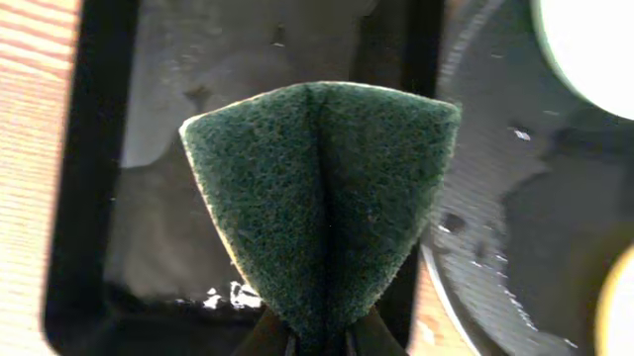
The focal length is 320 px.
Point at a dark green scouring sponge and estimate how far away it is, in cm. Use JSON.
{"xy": [320, 156], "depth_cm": 7.8}
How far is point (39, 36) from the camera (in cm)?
19.3
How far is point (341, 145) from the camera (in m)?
0.076
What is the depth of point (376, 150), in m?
0.072
